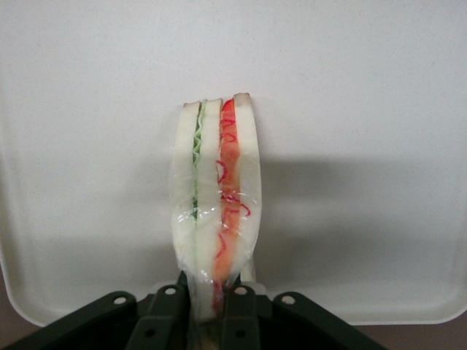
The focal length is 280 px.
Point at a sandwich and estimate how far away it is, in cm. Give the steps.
Position in the image: (215, 211)
Endpoints: (171, 208), (261, 207)
Apparent span = sqrt((261 - 171)^2 + (208 - 207)^2) = 90 px
Physical span ≈ 4.7 cm
Distance = focal length * physical span / apparent span = 280 * 4.7 / 90 = 14.6 cm
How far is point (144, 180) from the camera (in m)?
0.21
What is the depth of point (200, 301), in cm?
12.5
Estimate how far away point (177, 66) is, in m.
0.19
